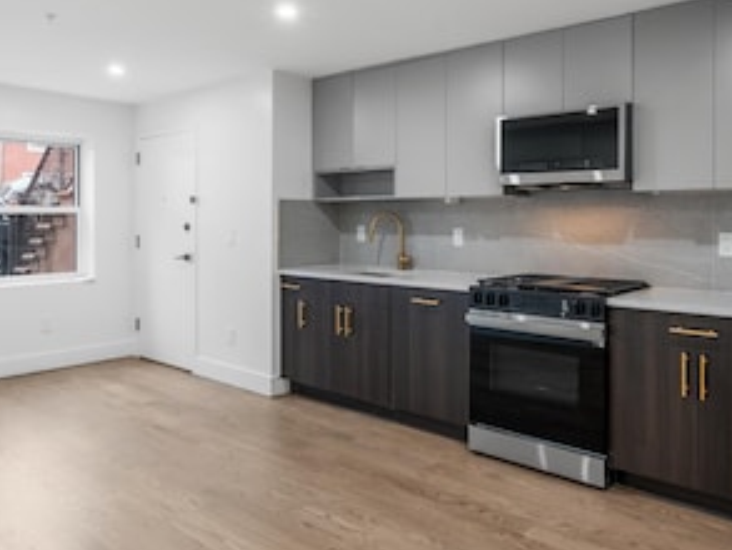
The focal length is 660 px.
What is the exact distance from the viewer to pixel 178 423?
4483 mm

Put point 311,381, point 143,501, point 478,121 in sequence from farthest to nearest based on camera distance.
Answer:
1. point 311,381
2. point 478,121
3. point 143,501

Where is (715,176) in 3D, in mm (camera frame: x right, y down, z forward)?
(1768, -502, 3211)

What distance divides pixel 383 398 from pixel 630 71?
8.31 feet

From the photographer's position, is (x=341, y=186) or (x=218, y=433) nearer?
(x=218, y=433)

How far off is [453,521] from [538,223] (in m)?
2.03

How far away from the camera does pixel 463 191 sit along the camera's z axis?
14.0ft

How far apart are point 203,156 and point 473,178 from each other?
251 centimetres

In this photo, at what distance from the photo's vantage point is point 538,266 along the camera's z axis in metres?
4.28

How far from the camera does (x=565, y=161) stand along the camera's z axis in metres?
3.69

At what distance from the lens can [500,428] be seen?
376 cm

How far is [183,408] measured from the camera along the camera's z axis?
190 inches

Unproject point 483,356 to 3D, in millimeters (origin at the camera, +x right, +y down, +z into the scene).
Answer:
(688, 453, 3818)

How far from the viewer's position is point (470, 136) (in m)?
4.18

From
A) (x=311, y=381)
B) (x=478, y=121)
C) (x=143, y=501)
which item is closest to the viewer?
(x=143, y=501)

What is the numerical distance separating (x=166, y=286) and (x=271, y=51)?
264cm

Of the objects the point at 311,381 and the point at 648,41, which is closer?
the point at 648,41

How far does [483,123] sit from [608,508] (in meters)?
2.30

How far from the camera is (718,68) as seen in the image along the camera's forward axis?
10.3 ft

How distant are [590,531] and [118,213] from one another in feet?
16.6

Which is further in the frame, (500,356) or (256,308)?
(256,308)

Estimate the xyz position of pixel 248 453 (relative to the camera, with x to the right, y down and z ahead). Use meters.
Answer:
(-0.65, 1.00, 3.92)

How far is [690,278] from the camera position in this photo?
3.64 m
